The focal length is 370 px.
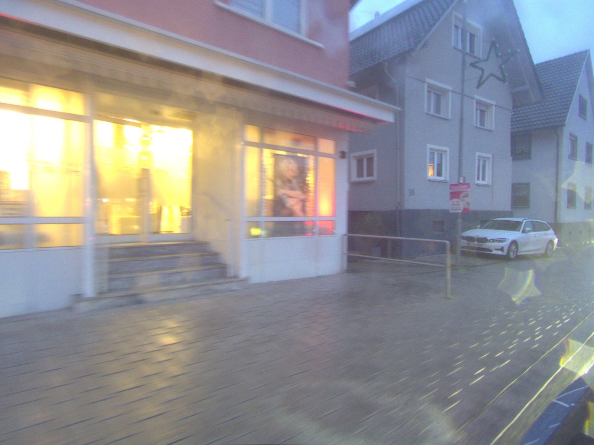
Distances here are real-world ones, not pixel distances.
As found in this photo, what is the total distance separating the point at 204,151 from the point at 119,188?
169 centimetres

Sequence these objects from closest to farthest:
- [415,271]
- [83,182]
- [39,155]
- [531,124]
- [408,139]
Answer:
[39,155] < [83,182] < [415,271] < [408,139] < [531,124]

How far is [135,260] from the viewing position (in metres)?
5.65

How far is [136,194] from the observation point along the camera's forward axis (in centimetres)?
640

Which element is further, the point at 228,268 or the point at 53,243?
the point at 228,268

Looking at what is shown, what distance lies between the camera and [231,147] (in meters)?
6.49

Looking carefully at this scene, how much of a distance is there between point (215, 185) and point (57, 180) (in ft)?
8.83

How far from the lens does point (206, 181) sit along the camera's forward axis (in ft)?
22.8

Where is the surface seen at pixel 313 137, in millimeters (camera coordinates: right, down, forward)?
(340, -1763, 7959)

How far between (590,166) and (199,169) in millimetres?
27560

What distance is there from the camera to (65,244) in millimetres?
4722

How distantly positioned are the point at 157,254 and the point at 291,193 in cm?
287

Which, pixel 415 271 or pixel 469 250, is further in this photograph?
pixel 469 250

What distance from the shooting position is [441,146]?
14.4 metres

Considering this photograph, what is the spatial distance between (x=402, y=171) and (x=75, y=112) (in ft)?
35.7

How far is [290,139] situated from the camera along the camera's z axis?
7.49 metres

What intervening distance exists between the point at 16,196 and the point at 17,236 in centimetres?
58

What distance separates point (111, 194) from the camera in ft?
20.1

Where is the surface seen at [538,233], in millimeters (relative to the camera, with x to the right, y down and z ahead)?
(8810, 375, 14227)

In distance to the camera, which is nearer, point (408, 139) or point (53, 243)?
point (53, 243)

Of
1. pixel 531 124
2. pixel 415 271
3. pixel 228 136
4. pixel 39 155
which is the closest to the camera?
pixel 39 155

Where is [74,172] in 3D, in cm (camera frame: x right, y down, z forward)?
(-302, -66, 479)

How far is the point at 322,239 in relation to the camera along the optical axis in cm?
799
